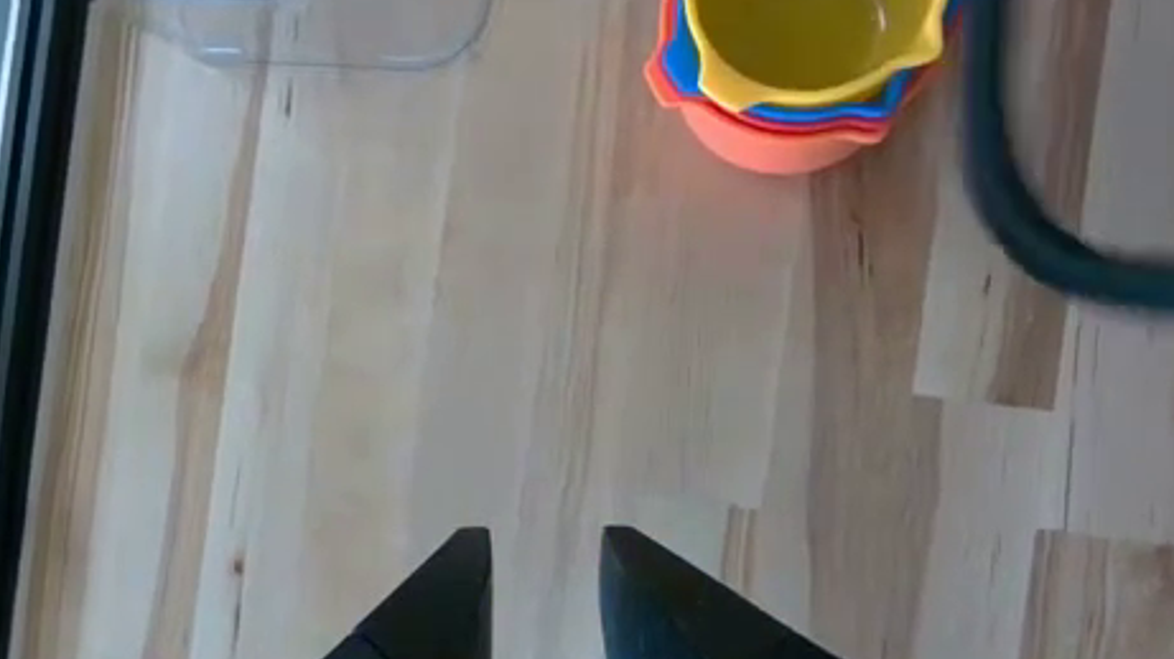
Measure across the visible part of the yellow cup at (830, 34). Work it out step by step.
Actual size ≈ 6.7 cm
Opposite edges: (693, 34), (940, 34)
Size in pixels = 940 - 693 = 247 px
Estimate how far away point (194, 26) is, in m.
0.362
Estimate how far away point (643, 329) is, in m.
0.311
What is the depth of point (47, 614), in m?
0.374
